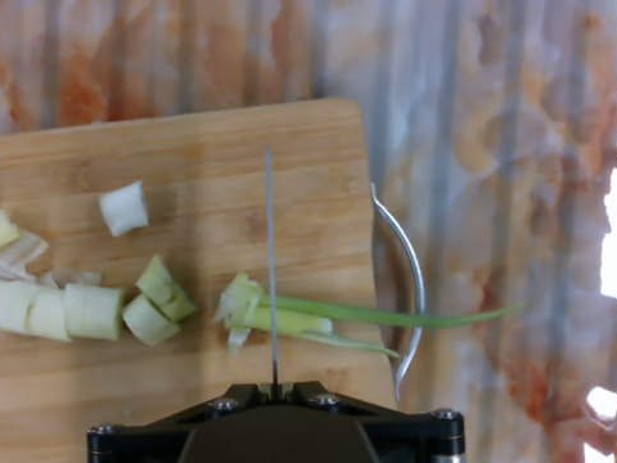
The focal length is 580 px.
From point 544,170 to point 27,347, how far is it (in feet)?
1.084

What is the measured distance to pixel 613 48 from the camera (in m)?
0.369

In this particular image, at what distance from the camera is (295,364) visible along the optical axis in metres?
0.345

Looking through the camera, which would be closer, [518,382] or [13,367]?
[13,367]

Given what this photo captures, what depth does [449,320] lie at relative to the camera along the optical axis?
0.368 metres

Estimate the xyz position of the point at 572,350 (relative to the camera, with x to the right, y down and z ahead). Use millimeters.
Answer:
(167, 75, 377)

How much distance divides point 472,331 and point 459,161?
107 millimetres

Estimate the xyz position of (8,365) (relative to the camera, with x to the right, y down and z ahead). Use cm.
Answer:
(-17.6, 7.9, 33.4)

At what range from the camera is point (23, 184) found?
0.330m

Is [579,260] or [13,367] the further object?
[579,260]

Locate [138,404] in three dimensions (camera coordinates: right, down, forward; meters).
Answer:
(-0.101, 0.103, 0.340)

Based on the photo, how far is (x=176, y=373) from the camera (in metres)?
0.341

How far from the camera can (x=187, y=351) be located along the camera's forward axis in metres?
0.341

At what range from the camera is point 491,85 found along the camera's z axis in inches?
14.36

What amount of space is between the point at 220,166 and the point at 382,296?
128mm

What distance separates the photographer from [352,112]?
0.342 metres

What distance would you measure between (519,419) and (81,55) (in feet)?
1.160

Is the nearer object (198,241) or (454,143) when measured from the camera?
(198,241)

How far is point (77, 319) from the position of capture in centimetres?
32.2

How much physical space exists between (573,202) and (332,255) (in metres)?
0.157

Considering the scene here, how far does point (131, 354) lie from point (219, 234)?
0.088m
